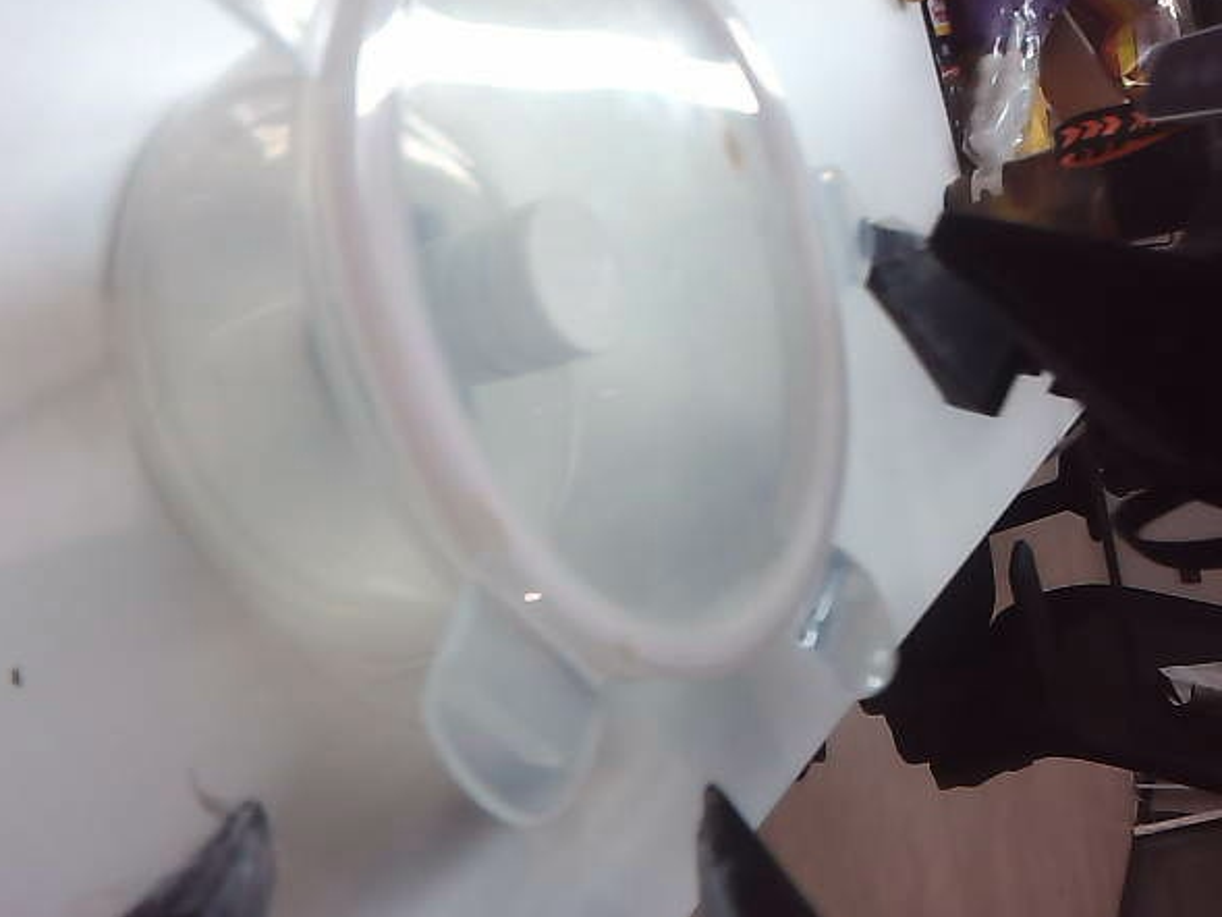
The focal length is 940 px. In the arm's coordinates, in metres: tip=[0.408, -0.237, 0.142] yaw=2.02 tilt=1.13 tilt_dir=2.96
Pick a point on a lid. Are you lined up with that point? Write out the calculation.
Lid: pixel (579, 297)
Where the gripper would land if it went straight down: (35, 793)
Offset right in the picture ≈ 0.053 m
Offset up in the picture ≈ 0.091 m
Picture right, in the arm's axes = (cos(yaw), sin(yaw)) = (cos(2.02), sin(2.02)) = (-0.434, 0.901)
Picture up, in the arm's axes = (-sin(yaw), cos(yaw)) = (-0.901, -0.434)
Move = offset right × picture right + offset up × picture up = 0.053 × (-0.434, 0.901) + 0.091 × (-0.901, -0.434) = (-0.105, 0.008) m
Target = tip + move = (0.408, -0.237) + (-0.105, 0.008) = (0.303, -0.229) m
Distance to move = √((-0.105)² + 0.008²) = 0.105 m
Lined up (within 0.02 m)? 0.105 ≥ 0.02, so no
